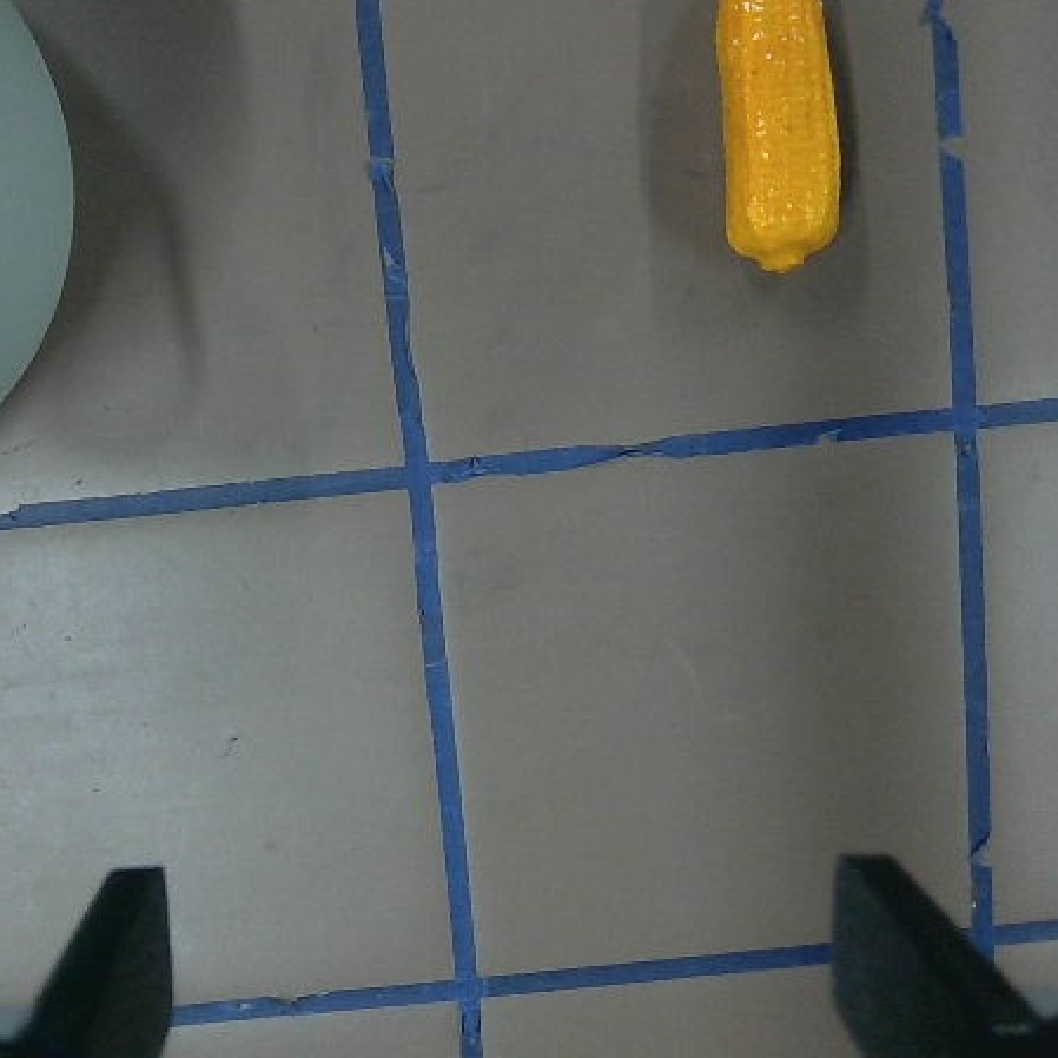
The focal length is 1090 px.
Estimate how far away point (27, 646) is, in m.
0.479
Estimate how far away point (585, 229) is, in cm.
45.7
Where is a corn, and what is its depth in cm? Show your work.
Location: (781, 90)
Edges: (723, 102), (836, 96)
Size in pixels = √((836 - 723)² + (102 - 96)²) = 113 px
Actual size ≈ 4.2 cm
Depth = focal length · actual size / size in pixels = 1090 · 4.2 / 113 = 40.5 cm
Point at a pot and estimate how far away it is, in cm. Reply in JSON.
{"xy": [8, 187], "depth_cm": 36.1}
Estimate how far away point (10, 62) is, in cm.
36.9
